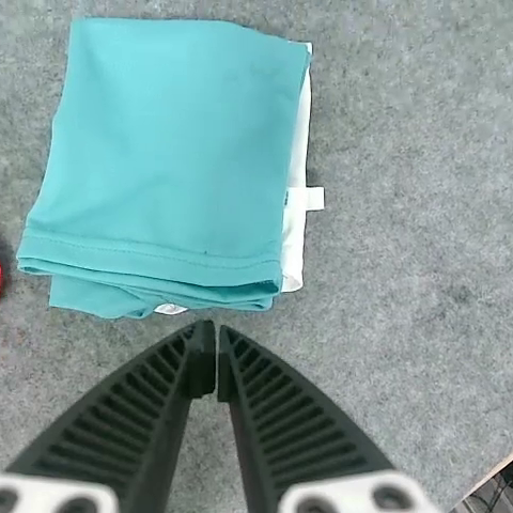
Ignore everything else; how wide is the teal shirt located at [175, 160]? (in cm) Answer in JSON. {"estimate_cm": 15.9}
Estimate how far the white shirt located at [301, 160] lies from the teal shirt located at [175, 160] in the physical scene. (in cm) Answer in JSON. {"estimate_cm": 7.6}
